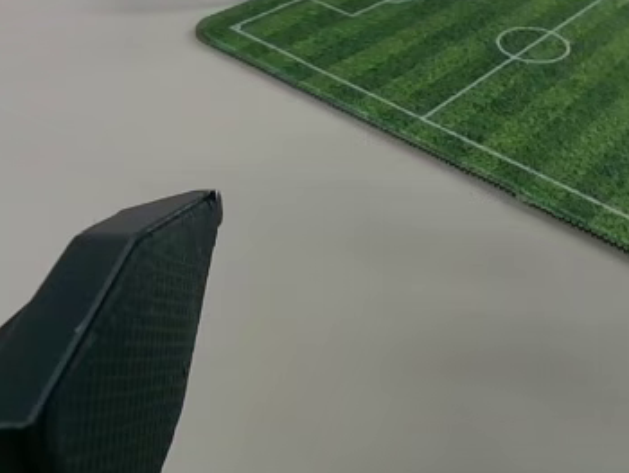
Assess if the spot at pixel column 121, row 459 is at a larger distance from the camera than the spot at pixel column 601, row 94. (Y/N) N
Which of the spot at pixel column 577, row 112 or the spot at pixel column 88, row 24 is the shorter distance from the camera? The spot at pixel column 577, row 112 is closest.
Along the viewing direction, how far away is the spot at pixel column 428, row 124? Maybe 25.1 centimeters.
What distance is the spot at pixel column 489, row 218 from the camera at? Estimated at 21.5 centimeters.
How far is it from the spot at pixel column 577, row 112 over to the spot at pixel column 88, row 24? Around 20.8 centimeters, point to point.
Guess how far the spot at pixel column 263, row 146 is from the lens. The camera is 24.5 centimeters from the spot at pixel column 263, row 146.
